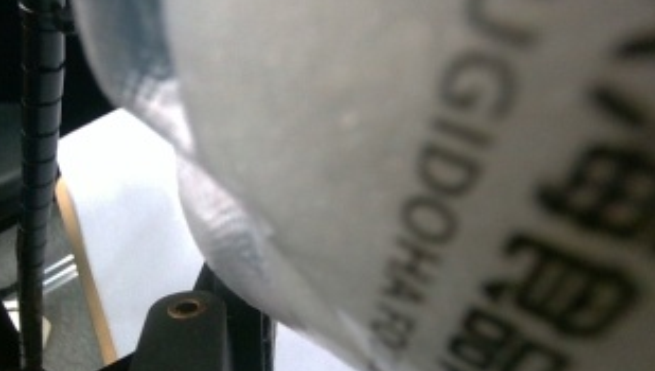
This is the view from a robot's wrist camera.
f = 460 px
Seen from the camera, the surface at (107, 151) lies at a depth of 13.5 in.
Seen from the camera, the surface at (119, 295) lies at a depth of 10.0 in.
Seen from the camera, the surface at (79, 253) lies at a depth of 11.1 in.
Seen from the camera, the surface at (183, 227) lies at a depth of 10.9 in.
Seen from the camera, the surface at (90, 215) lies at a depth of 11.9 in.
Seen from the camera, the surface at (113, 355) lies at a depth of 9.0 in.
